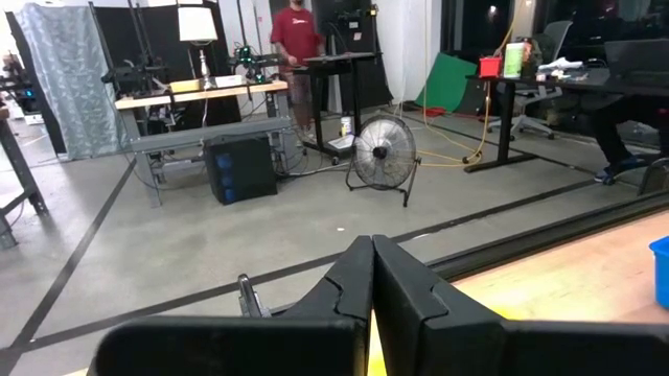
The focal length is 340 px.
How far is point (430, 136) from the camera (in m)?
3.736
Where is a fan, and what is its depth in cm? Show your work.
Position in the image: (387, 162)
Edge pixels: (376, 189), (397, 118)
Size in the image = sqrt((397 - 376)**2 + (189 - 118)**2) = 74 px
True size ~ 51.5 cm
Distance from the camera = focal length * true size / size in the image = 340 * 51.5 / 74 = 236.6 cm
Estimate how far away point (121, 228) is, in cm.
233.8
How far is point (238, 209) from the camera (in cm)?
247.3
